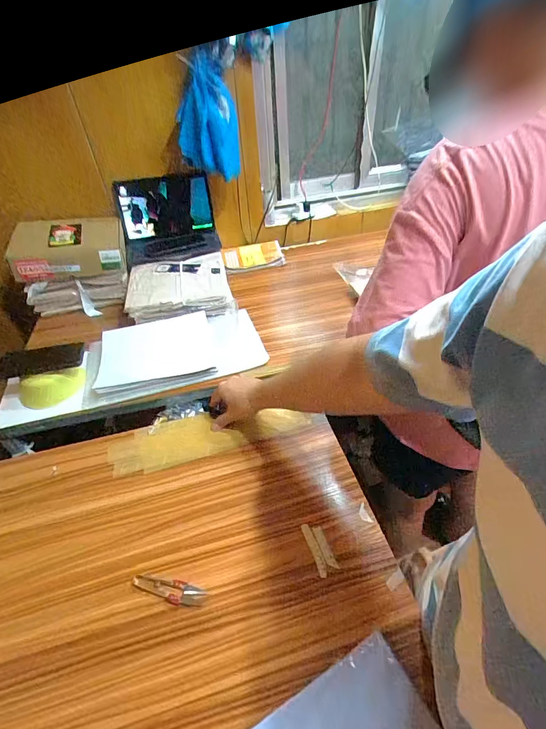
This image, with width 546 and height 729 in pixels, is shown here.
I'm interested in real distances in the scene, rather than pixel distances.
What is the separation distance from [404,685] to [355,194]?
4.250 feet

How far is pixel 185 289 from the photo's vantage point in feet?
3.024

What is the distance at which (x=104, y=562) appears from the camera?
0.527 meters

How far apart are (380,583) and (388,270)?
424 millimetres

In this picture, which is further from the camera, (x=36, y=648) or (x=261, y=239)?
(x=261, y=239)

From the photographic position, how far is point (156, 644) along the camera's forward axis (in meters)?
0.456

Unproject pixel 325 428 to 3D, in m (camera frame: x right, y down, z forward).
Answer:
(0.097, 0.120, 0.681)

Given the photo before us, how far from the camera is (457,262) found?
474 mm

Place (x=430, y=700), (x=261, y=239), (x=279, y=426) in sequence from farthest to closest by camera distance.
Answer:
(x=261, y=239) > (x=279, y=426) > (x=430, y=700)

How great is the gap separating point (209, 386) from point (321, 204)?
0.797 meters

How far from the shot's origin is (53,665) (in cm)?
44.5

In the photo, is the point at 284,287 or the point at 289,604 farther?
the point at 284,287

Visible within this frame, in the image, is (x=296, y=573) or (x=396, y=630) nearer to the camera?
(x=396, y=630)

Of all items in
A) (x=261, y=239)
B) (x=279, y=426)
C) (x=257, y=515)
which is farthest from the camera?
(x=261, y=239)

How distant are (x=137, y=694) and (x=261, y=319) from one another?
29.02 inches

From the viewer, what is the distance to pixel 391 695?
1.232ft

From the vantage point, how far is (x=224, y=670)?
0.433 m

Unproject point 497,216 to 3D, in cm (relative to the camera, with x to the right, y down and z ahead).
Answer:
(26.5, -17.4, 43.2)

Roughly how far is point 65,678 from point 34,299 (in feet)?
2.742

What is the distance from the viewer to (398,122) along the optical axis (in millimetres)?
1185

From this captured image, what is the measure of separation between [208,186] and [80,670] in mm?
1033

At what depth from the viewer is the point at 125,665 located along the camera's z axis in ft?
1.451

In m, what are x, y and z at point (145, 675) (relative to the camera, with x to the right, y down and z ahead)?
(-0.152, 0.369, 0.434)
